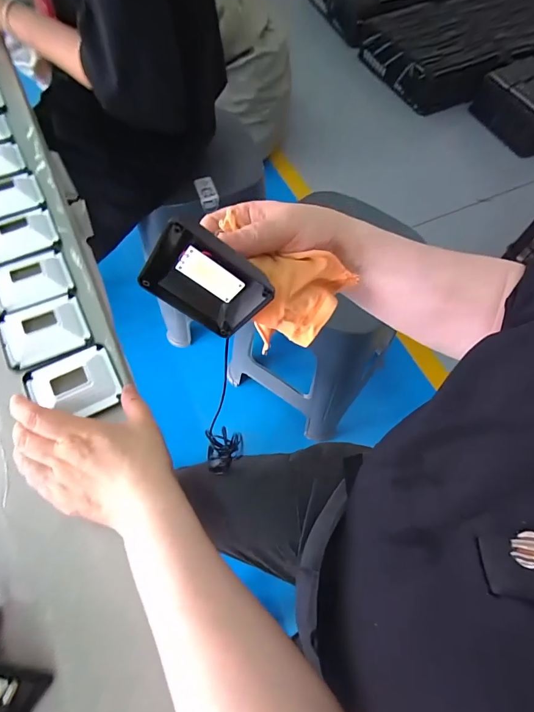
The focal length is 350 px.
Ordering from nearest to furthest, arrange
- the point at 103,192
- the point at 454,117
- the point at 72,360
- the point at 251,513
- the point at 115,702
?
the point at 115,702
the point at 72,360
the point at 251,513
the point at 103,192
the point at 454,117

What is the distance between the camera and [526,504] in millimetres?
152

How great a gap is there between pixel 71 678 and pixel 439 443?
11.50 inches

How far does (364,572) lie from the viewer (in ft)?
0.656

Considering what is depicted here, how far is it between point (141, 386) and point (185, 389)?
0.409 ft

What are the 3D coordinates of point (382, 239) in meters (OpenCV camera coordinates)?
(0.098, -0.095, 0.321)

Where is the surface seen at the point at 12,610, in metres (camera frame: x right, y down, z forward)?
(-0.188, 0.189, 0.227)

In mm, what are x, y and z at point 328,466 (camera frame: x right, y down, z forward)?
(77, 145, 437)

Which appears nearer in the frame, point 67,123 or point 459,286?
point 459,286

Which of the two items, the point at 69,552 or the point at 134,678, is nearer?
the point at 134,678

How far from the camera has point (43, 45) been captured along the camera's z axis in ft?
1.807

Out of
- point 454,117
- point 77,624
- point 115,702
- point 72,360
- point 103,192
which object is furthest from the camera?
point 454,117

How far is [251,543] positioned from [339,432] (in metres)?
0.689

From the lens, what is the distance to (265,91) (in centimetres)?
148.3

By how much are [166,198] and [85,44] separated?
1.076ft

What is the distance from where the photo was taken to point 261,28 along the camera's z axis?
135.8 centimetres

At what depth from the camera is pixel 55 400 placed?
0.967 feet

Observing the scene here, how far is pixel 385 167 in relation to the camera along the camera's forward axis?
2.069 m

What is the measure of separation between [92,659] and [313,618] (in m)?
0.196

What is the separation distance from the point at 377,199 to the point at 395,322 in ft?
6.684

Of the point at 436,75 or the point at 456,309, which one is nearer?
the point at 456,309

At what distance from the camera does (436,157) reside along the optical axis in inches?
81.73

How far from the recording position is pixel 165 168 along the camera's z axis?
0.807 metres
